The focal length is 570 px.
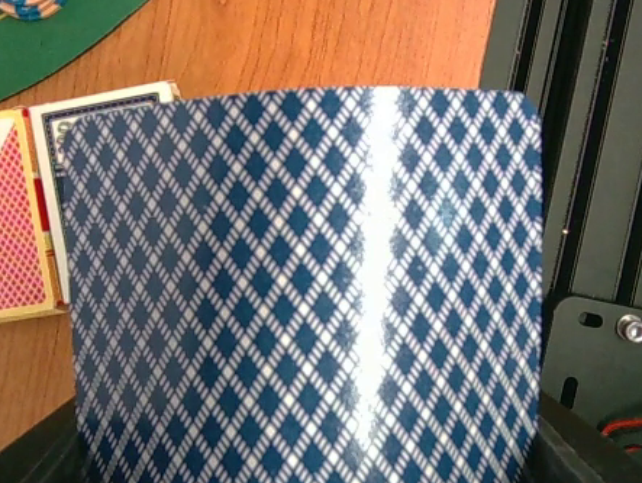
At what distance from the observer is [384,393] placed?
6.3 centimetres

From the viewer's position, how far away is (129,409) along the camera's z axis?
6.7cm

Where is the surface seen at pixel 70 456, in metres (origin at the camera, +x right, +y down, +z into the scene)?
(-0.030, 0.025, 0.068)

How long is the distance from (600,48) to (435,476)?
25.6 centimetres

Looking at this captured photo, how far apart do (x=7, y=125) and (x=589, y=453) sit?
256mm

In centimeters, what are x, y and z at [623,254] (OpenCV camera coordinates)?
(14.3, 0.6, 27.0)

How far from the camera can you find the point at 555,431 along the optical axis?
0.074 m

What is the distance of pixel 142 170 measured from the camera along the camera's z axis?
0.065 meters

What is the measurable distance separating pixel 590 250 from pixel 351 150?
24.4 centimetres

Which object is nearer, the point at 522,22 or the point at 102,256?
the point at 102,256

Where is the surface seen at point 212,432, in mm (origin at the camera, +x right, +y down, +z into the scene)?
(-12, 20, 62)

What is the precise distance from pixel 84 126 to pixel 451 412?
0.057 metres

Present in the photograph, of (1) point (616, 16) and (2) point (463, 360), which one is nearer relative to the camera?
(2) point (463, 360)

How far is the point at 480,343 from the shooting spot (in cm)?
6.9

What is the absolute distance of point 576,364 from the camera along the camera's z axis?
263 mm

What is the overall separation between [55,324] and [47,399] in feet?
0.121

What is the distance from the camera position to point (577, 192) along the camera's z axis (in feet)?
0.886

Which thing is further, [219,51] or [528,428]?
[219,51]

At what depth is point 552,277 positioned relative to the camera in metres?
0.274

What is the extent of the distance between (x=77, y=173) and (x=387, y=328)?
4.4 centimetres

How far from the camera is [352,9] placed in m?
0.259
